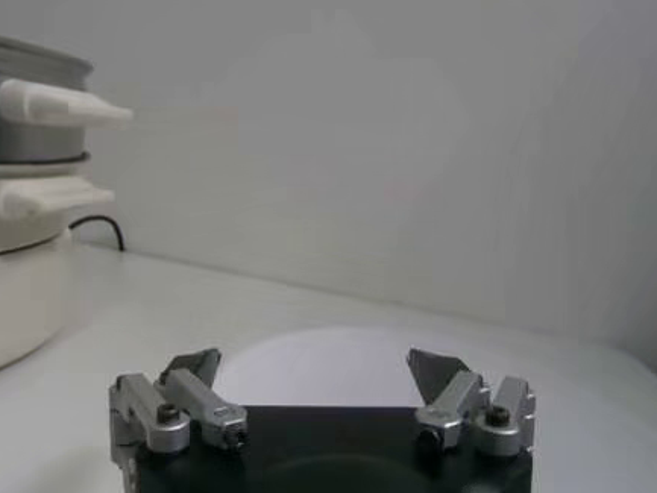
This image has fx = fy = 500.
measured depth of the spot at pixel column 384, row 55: 58.2 centimetres
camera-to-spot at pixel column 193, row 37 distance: 59.9 centimetres
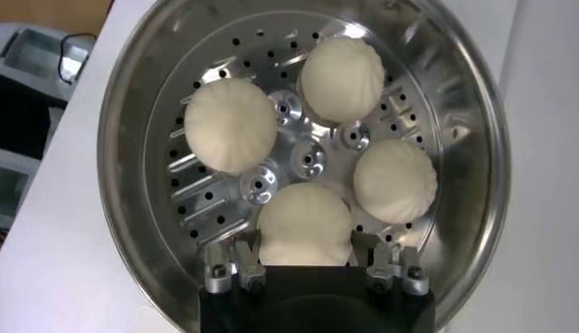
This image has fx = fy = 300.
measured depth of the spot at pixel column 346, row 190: 27.8 centimetres
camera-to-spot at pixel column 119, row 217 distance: 18.4 centimetres
